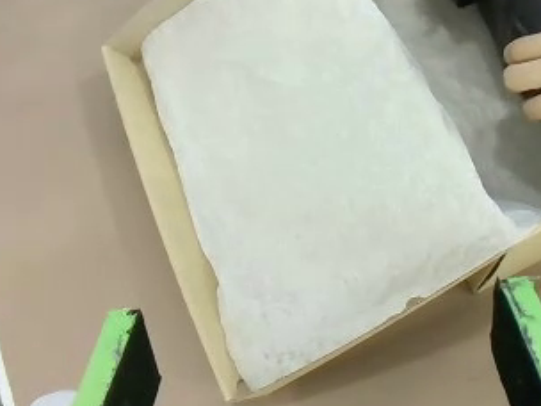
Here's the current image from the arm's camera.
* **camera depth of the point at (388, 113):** 429mm
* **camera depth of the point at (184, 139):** 548mm
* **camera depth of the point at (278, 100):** 489mm
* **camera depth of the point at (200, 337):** 450mm
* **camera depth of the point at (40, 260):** 527mm
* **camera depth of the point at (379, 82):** 436mm
